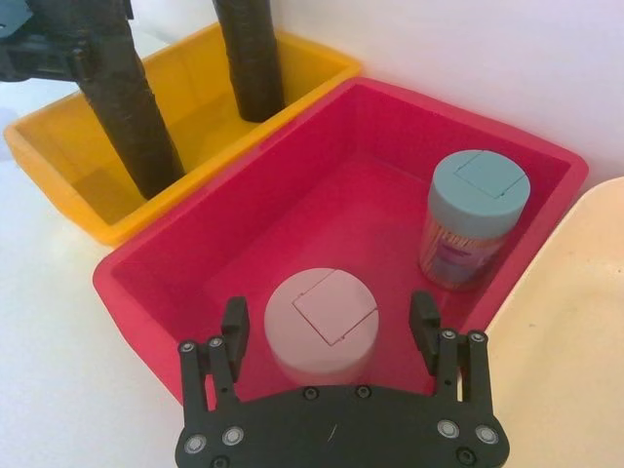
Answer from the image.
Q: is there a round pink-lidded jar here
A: Yes
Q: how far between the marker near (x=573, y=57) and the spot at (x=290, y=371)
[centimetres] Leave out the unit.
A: Not in frame
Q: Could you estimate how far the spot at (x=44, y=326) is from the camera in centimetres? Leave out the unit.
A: 27.1
